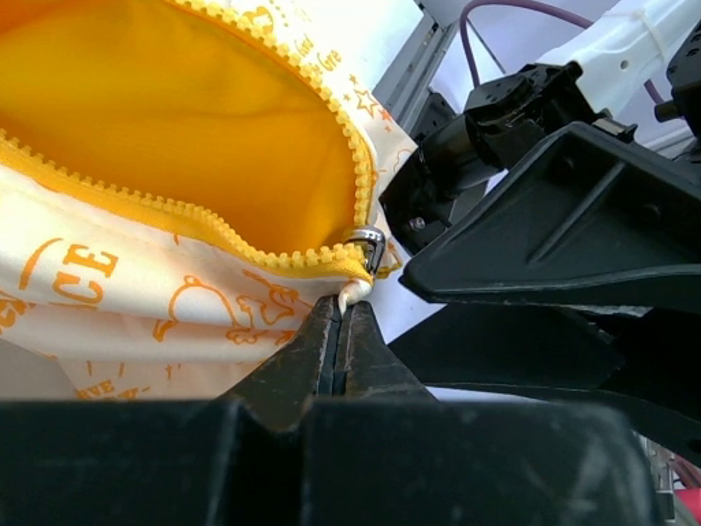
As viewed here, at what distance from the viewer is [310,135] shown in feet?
0.474

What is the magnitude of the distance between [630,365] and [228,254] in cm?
13.8

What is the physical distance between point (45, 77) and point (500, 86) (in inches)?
13.55

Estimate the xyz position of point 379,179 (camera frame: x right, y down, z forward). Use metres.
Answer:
(0.023, -0.066, 0.422)

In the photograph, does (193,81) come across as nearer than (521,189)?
Yes

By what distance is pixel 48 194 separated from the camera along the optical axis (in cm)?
15.1

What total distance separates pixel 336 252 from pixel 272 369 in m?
0.048

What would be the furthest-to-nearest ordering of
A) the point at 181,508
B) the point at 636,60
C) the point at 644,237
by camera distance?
the point at 636,60, the point at 644,237, the point at 181,508

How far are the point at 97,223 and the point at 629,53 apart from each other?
38.9cm

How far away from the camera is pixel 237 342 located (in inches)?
6.24

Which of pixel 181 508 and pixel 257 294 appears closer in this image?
pixel 181 508

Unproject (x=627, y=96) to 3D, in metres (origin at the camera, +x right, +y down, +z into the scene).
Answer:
(0.211, -0.127, 0.397)

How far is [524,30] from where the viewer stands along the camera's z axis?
66.5cm

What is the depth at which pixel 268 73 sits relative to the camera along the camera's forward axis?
0.140 meters

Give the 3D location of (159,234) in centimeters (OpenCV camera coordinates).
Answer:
(-5.5, -0.8, 15.6)

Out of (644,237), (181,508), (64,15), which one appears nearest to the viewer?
(181,508)

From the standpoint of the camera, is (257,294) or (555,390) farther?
(555,390)

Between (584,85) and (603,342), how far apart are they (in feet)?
0.889

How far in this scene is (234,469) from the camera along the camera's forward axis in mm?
42

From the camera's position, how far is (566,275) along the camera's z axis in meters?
0.146

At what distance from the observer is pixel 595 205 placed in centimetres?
16.3

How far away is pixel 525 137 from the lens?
0.399m

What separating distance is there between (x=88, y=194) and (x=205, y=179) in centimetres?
3.4
